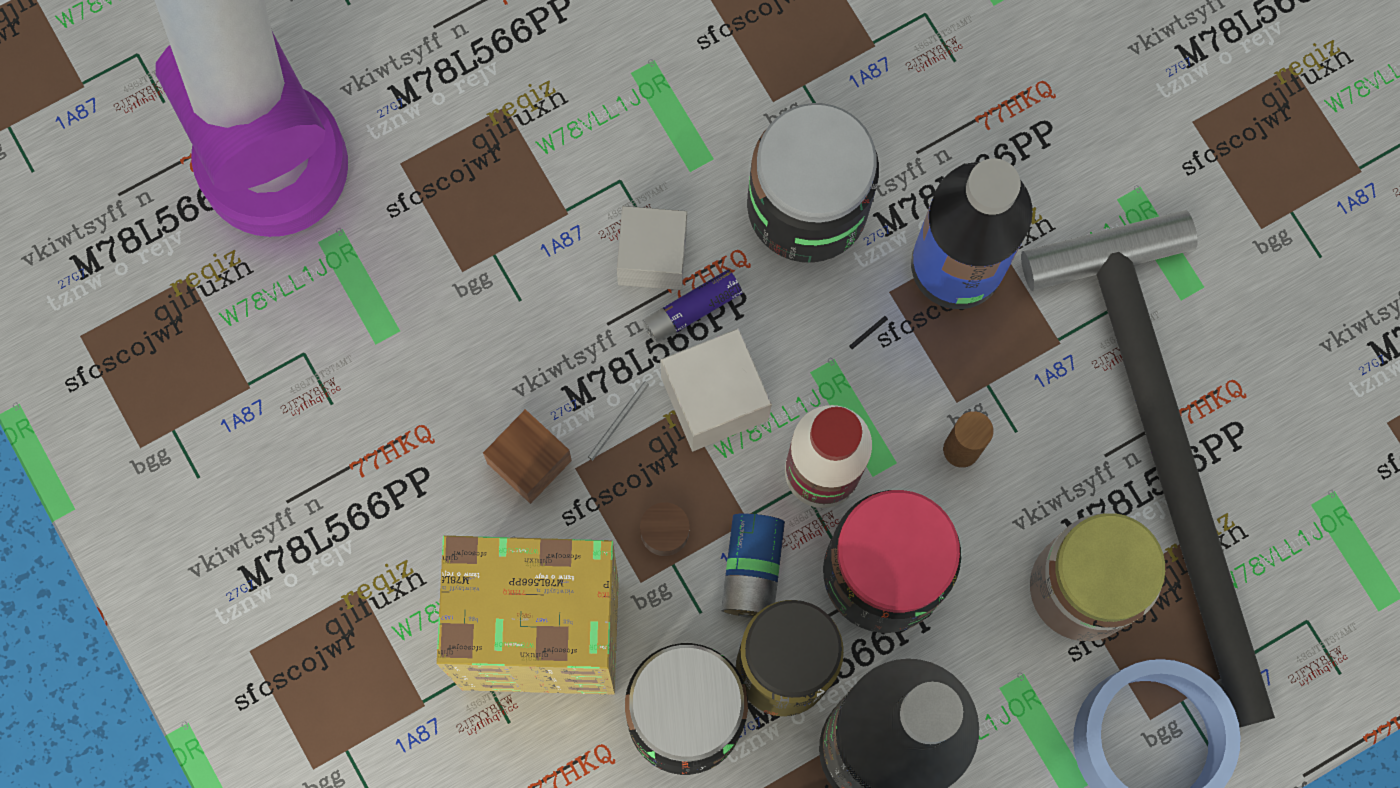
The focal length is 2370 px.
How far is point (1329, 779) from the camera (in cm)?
240.3
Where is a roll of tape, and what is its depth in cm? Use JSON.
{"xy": [1189, 686], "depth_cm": 145.6}
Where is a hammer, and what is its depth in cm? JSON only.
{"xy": [1164, 428], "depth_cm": 149.5}
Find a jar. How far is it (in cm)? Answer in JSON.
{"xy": [686, 708], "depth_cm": 136.5}
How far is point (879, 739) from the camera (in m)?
1.26
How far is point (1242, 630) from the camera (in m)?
1.47
